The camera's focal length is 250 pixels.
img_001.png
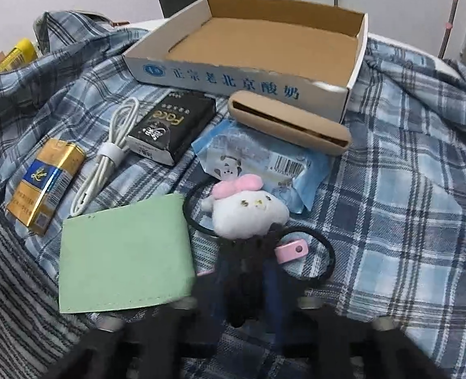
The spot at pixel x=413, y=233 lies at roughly 13.1 centimetres from the camera.
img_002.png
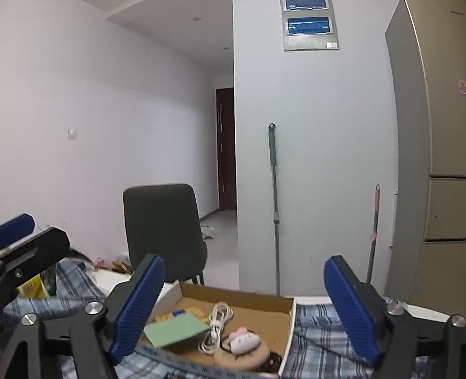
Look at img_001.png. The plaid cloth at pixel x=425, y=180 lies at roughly 13.5 centimetres from the camera.
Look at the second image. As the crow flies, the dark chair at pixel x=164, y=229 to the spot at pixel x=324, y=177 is 89.6 centimetres.
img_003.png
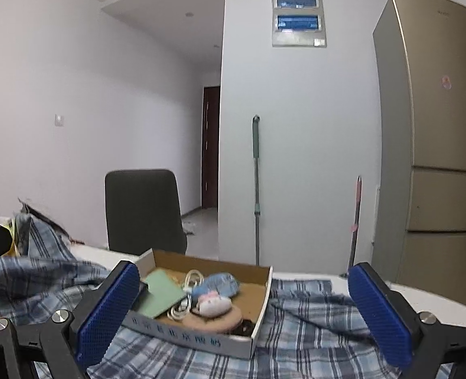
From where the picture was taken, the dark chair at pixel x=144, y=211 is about 111.7 centimetres away.
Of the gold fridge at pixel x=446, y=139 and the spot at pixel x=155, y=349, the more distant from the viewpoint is the gold fridge at pixel x=446, y=139.
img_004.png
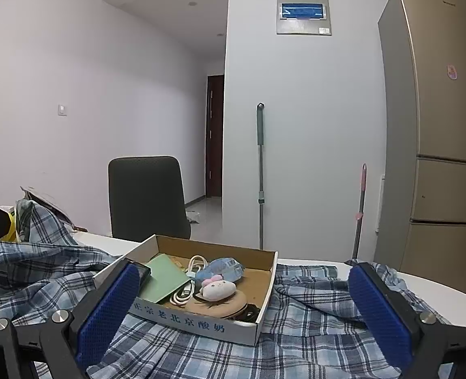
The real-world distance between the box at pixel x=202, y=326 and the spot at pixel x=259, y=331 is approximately 6.6 centimetres.
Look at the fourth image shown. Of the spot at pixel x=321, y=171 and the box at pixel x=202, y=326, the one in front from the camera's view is the box at pixel x=202, y=326.
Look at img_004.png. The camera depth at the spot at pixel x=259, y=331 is 25.6 centimetres.
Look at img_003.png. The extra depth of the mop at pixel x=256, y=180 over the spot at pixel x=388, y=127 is 36.9 centimetres.
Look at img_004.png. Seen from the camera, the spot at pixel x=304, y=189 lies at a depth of 138.0 centimetres.
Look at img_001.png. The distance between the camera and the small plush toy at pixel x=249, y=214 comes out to 12.3 centimetres.
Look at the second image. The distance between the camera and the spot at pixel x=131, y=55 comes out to 217.1 centimetres.
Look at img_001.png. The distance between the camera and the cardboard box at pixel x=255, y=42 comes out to 27.1 centimetres.
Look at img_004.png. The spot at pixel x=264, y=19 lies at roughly 127.3 centimetres from the camera.
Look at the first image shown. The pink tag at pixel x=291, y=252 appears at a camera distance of 13.4 centimetres.
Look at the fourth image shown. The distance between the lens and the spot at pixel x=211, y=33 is 287.1 centimetres.
